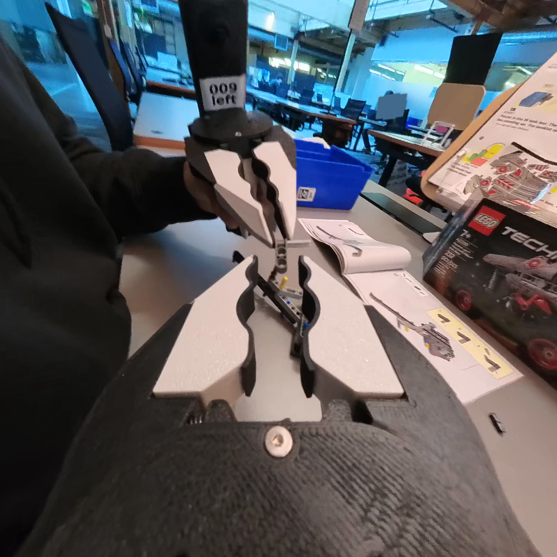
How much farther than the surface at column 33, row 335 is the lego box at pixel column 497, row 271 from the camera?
0.17 m
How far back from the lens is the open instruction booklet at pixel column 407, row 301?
0.33 m
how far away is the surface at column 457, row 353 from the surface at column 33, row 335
0.38 m
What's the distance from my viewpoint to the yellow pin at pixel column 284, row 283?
0.25 m
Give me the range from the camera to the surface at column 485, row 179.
0.40 m
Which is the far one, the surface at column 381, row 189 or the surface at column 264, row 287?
The surface at column 381, row 189
